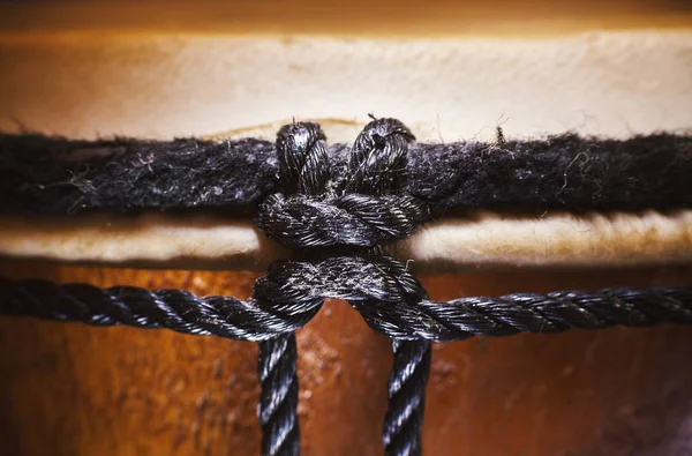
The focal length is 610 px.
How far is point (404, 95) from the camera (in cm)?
8.6
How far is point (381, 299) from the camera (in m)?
0.070
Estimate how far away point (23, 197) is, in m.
0.077
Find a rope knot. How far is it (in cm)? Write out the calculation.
Pixel: (355, 196)
Edges: (261, 204), (404, 181)
Apparent span = sqrt((404 - 261)**2 + (204 - 181)**2) = 145 px
Real span ~ 1.7 cm
Depth = focal length * real span / apparent span = 610 * 1.7 / 145 = 7.2 cm
